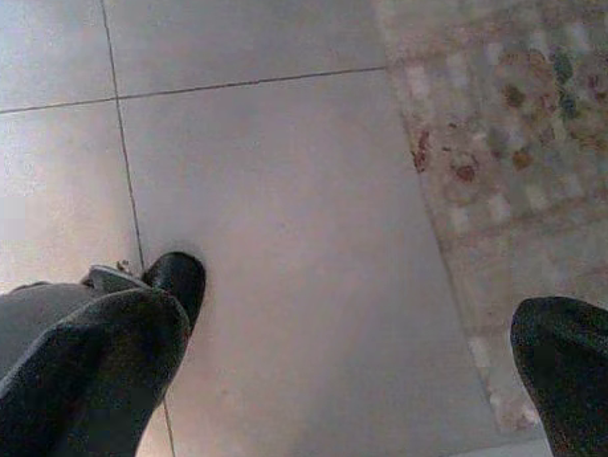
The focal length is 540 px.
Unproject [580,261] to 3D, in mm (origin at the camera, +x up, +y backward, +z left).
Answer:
(-45, -707, -368)

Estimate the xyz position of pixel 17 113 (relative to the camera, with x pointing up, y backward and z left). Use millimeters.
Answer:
(134, -626, 334)

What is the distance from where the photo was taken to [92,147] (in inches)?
24.98

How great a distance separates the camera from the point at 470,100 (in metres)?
0.694

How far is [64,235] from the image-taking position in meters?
0.629

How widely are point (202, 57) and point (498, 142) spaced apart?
15.31 inches

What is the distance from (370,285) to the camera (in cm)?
67.5

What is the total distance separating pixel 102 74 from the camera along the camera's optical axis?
0.635 meters

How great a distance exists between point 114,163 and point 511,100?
0.506 metres

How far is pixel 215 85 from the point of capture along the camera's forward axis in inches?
25.62

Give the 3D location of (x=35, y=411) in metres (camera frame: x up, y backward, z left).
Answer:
(-0.022, -0.062, 0.032)

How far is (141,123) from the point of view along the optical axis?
64.1 cm

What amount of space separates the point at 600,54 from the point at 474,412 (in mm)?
498

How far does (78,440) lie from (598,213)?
0.768 metres

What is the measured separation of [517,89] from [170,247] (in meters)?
0.485

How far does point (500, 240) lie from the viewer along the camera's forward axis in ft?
2.289

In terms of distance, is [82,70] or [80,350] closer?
[80,350]

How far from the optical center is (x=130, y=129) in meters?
0.640

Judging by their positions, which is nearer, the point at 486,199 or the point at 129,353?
the point at 129,353

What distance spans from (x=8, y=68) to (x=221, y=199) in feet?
0.942

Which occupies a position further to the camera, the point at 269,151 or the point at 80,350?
the point at 269,151
